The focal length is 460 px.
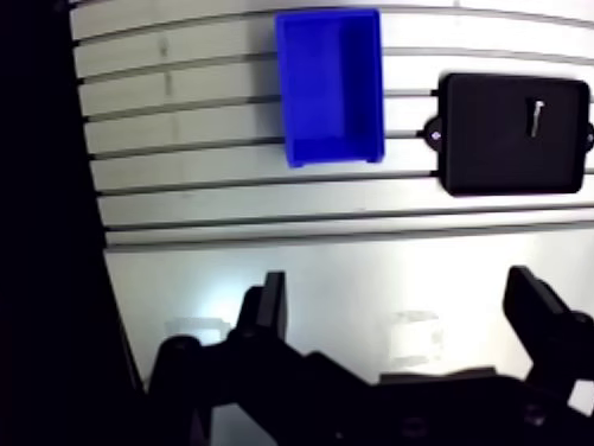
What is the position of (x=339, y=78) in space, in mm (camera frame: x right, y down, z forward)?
(48, -164, 499)

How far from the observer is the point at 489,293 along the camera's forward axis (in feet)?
1.920

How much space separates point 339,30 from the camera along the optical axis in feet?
1.566

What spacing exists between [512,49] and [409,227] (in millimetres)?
261

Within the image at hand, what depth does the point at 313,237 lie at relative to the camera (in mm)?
570

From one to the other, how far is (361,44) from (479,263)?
321 millimetres

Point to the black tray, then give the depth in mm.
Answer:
(515, 166), 525 mm

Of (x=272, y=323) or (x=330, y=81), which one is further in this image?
(x=330, y=81)

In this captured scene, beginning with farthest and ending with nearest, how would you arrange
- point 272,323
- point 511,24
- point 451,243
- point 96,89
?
1. point 451,243
2. point 96,89
3. point 511,24
4. point 272,323

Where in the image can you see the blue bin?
(329,84)

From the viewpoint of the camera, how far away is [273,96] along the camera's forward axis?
1.699 ft

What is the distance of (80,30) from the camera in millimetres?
482

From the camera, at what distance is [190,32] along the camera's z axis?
0.485m

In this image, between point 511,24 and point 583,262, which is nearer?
point 511,24

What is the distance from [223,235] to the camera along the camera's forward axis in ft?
1.896

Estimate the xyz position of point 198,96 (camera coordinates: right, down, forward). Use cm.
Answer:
(-11.6, -14.8, 51.3)

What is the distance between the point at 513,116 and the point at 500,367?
383 millimetres

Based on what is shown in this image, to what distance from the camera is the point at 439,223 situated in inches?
22.16

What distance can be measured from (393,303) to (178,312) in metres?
0.293
